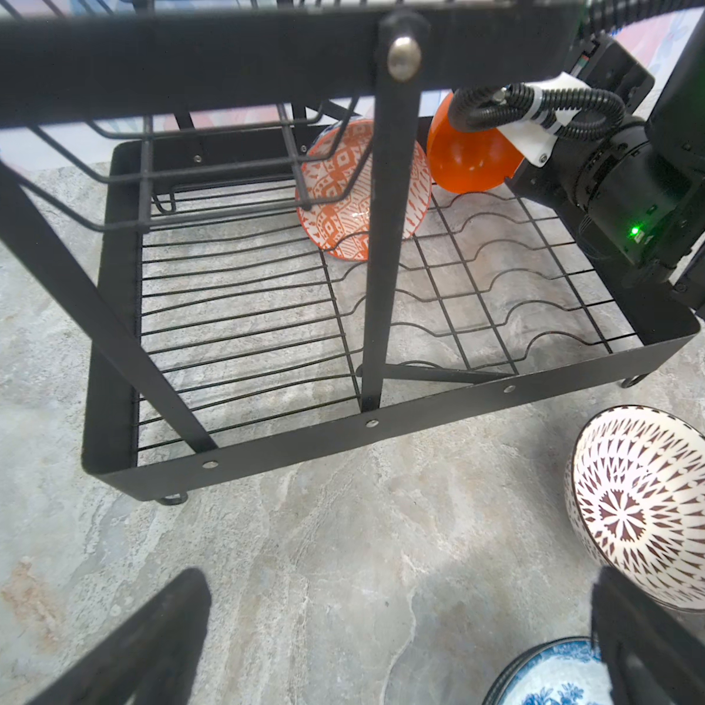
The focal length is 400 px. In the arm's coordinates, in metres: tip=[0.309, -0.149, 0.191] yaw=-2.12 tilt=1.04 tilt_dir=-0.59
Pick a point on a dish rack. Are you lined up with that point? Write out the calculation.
Dish rack: pixel (275, 356)
Going straight down, the gripper lands at: (374, 619)
Error right in the picture ≈ -0.087 m
Error up in the picture ≈ 0.173 m
Picture right, in the arm's axes = (cos(yaw), sin(yaw)) = (cos(-2.12), sin(-2.12)) = (-0.522, -0.853)
Picture up, in the arm's axes = (-sin(yaw), cos(yaw)) = (0.853, -0.522)
Move = error right * picture right + error up * picture up = -0.087 * (-0.522, -0.853) + 0.173 * (0.853, -0.522) = (0.193, -0.016) m
Target = tip + move = (0.309, -0.149) + (0.193, -0.016) = (0.502, -0.165) m
Length of the move = sqrt(0.193^2 + (-0.016)^2) = 0.194 m
Lined up (within 0.02 m)? 0.194 >= 0.02, so no
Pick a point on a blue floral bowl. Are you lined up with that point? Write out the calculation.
Blue floral bowl: pixel (557, 674)
Going straight down, the gripper lands at: (374, 619)
Error right in the picture ≈ 0.090 m
Error up in the picture ≈ -0.024 m
Picture right, in the arm's axes = (cos(yaw), sin(yaw)) = (cos(-2.12), sin(-2.12)) = (-0.522, -0.853)
Picture up, in the arm's axes = (-sin(yaw), cos(yaw)) = (0.853, -0.522)
Move = error right * picture right + error up * picture up = 0.090 * (-0.522, -0.853) + (-0.024) * (0.853, -0.522) = (-0.067, -0.064) m
Target = tip + move = (0.309, -0.149) + (-0.067, -0.064) = (0.242, -0.213) m
Length of the move = sqrt((-0.067)^2 + (-0.064)^2) = 0.093 m
Lined up (within 0.02 m)? 0.093 >= 0.02, so no
